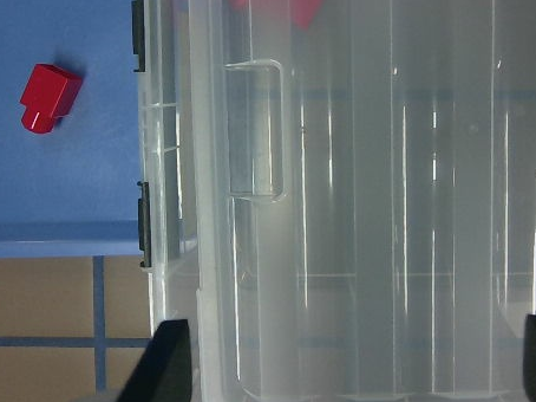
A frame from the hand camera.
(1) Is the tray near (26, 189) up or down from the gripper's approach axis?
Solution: For pointing at the tray near (26, 189), the required vertical shift in the gripper's frame is down.
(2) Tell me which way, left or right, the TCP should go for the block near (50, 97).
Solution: From what I can see, left.
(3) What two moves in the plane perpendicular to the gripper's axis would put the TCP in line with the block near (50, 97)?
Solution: It's 0.236 m to the left and 0.052 m up.
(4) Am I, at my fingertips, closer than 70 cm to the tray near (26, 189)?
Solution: yes
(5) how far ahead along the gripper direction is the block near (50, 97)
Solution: Looks like 0.309 m.
